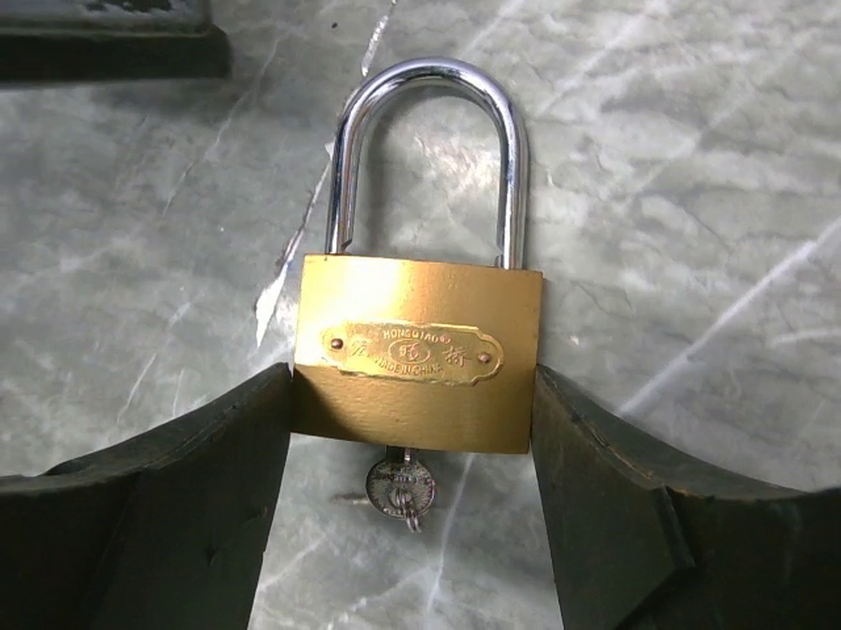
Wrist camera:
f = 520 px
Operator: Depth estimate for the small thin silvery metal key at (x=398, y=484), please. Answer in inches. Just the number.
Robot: 6.0
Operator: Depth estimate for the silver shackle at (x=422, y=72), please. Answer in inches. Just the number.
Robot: 5.9
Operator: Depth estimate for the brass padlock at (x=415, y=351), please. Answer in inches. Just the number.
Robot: 5.4
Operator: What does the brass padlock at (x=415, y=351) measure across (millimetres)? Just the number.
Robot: 55
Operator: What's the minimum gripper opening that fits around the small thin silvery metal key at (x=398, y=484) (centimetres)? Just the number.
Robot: 2.0
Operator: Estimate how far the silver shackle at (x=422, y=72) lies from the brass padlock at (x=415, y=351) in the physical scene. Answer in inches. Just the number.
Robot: 3.2
